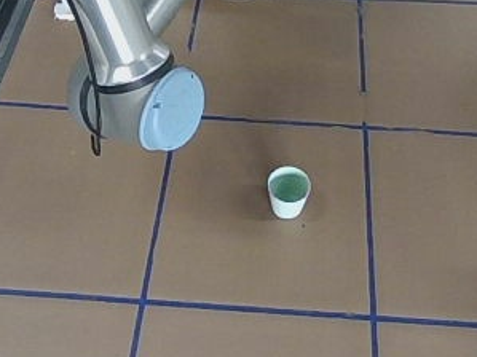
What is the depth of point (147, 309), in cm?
101.4
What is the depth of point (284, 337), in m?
0.988
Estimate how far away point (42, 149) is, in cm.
120.5
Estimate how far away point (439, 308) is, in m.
1.016
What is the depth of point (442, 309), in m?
1.014
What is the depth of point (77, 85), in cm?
85.7
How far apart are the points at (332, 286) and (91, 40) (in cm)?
59.2
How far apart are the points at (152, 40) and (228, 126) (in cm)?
48.0
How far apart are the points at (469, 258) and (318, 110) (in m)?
0.423
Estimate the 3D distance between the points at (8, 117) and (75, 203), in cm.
27.5
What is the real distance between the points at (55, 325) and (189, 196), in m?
0.327
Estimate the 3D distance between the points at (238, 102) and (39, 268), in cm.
51.7
